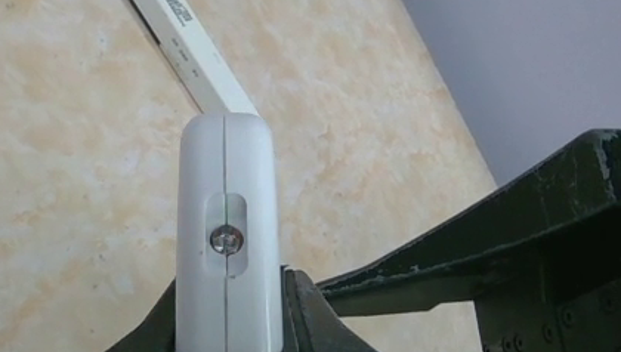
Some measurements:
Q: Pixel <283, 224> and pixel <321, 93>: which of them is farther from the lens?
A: pixel <321, 93>
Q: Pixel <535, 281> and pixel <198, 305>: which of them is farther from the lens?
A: pixel <535, 281>
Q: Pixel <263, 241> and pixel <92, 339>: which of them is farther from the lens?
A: pixel <92, 339>
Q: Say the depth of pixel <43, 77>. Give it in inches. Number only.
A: 15.4
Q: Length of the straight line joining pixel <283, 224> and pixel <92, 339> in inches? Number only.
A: 7.6
